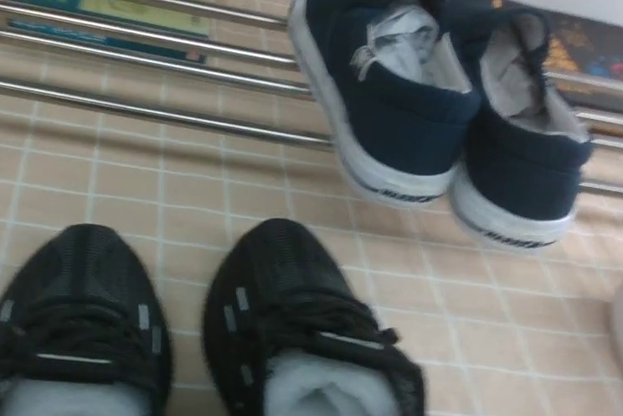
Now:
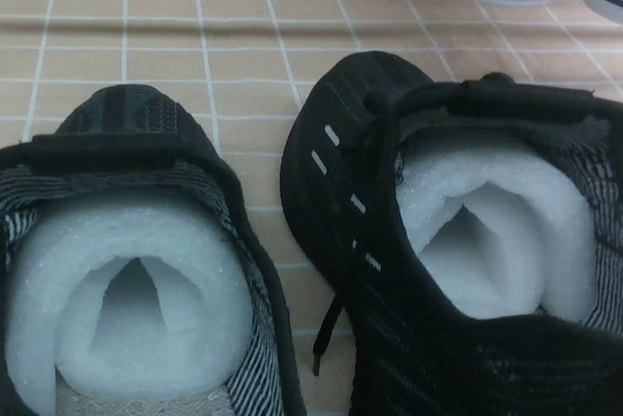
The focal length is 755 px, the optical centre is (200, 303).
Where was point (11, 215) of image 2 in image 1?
[0, 382]
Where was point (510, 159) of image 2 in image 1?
[348, 371]
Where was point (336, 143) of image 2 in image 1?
[241, 308]
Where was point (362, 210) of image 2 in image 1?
[247, 382]
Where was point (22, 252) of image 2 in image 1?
[4, 405]
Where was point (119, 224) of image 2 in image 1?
[79, 393]
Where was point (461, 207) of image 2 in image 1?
[317, 385]
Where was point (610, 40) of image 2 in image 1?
hidden
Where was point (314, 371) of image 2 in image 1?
out of view
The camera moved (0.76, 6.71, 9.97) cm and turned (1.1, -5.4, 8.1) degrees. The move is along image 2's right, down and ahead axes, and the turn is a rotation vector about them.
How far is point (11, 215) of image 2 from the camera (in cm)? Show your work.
Same point in image 1: (0, 382)
Lens distortion: small
With the camera's turn undone = (0, 382) rotated by (-1.1, 5.4, -8.1) degrees = (88, 417)
Parallax in y = 417 - 215 = 202 px
Pixels from centre = 417 - 303 = 114 px
Depth = (focal length · move down - pixels from centre · move ahead) / parallax = (755 · 6.71 - 114 · 9.97) / 202 = (5066.05 - 1136.58) / 202 = 3929.47 / 202 = 19.5 cm
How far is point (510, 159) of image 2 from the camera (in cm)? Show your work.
Same point in image 1: (348, 371)
Lens distortion: small
With the camera's turn undone = (348, 371) rotated by (-1.1, 5.4, -8.1) degrees = (433, 360)
Parallax in y = 360 - 159 = 201 px
Pixels from centre = 360 - 303 = 57 px
Depth = (focal length · move down - pixels from centre · move ahead) / parallax = (755 · 6.71 - 57 · 9.97) / 201 = (5066.05 - 568.29) / 201 = 4497.76 / 201 = 22.4 cm
